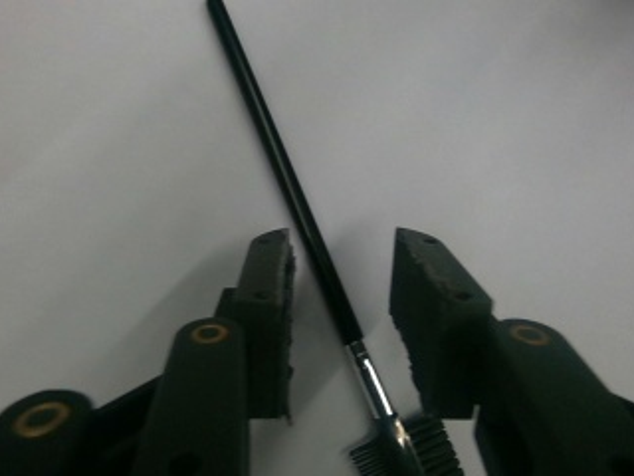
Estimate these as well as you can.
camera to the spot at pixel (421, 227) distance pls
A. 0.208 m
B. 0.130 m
B
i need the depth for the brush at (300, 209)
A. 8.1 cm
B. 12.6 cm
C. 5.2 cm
B
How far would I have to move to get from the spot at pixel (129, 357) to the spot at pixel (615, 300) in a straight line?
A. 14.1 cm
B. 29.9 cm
A
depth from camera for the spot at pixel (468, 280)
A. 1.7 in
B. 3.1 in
B
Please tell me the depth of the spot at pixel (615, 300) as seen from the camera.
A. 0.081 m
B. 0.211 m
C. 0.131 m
C
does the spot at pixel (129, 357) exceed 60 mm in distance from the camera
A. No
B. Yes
B
